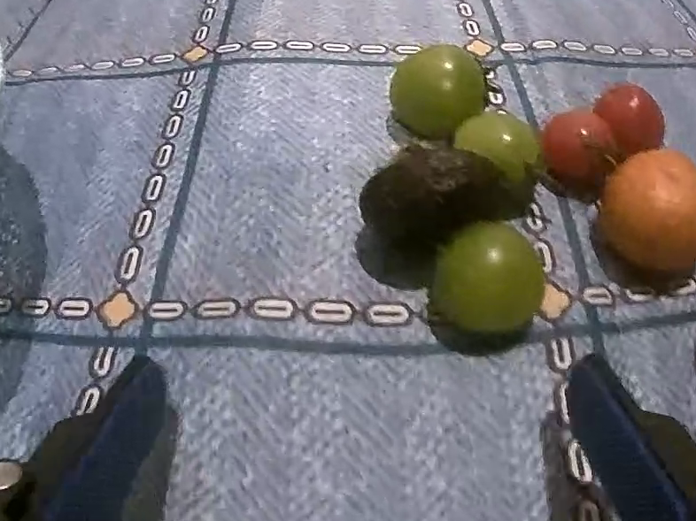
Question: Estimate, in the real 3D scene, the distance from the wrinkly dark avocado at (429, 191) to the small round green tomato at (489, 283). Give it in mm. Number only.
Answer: 28

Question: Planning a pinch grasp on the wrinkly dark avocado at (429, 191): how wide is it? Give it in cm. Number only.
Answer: 2.4

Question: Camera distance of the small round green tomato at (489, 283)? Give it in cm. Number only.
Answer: 13.3

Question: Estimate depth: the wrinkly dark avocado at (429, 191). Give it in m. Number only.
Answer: 0.139

